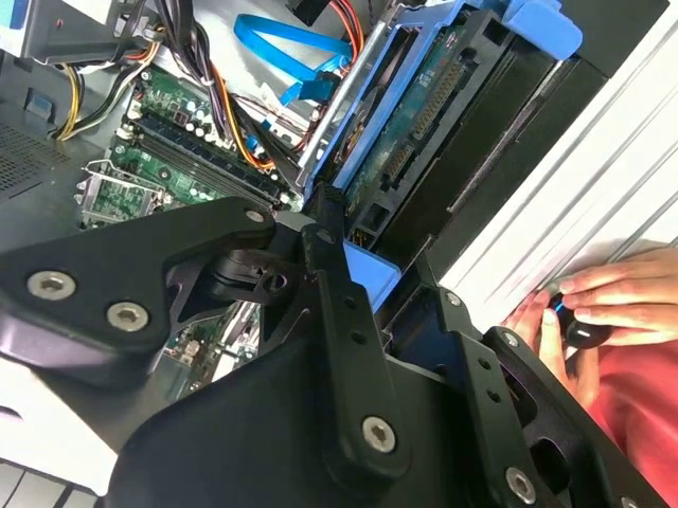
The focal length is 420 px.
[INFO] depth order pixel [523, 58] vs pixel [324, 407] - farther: Pixel [523, 58].
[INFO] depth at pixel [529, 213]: 41.4 cm.
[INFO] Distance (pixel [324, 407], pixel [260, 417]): 1.0 cm.
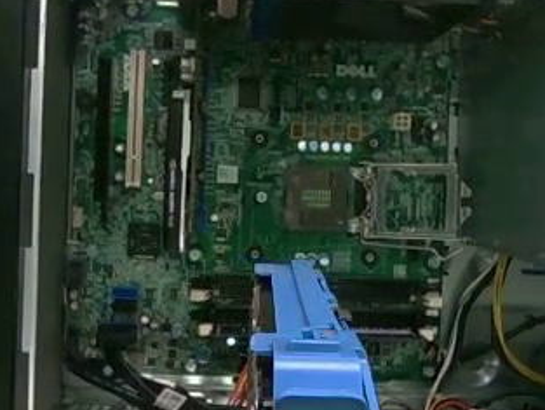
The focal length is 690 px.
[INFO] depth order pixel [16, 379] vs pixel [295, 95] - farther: Pixel [295, 95].
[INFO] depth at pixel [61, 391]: 42.7 cm.
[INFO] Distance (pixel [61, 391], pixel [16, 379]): 14.1 cm.
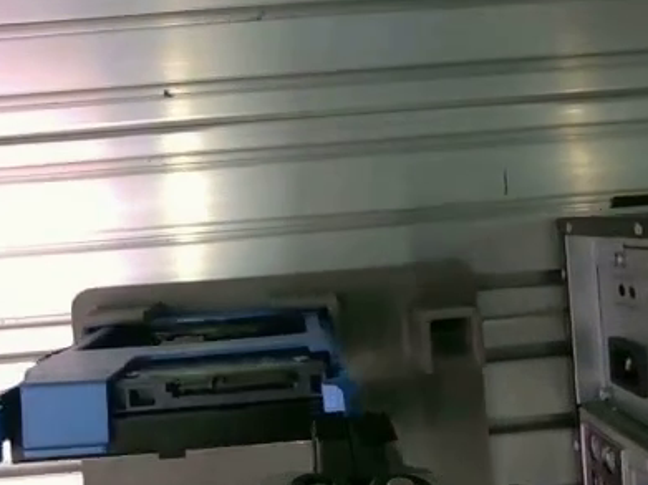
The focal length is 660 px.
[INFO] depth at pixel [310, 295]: 35.6 cm.
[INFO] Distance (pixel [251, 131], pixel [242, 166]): 2.0 cm.
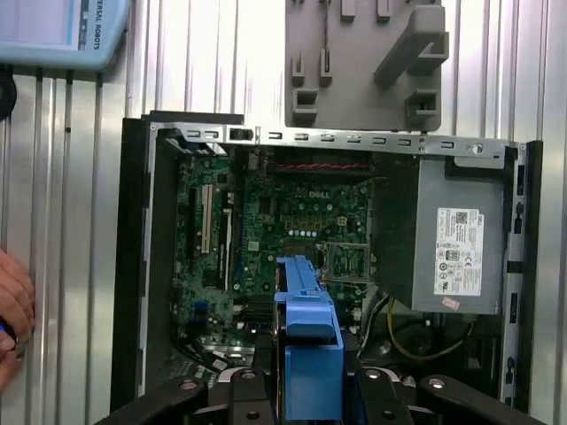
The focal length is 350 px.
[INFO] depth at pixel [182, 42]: 47.0 cm.
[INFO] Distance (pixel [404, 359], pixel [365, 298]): 8.7 cm.
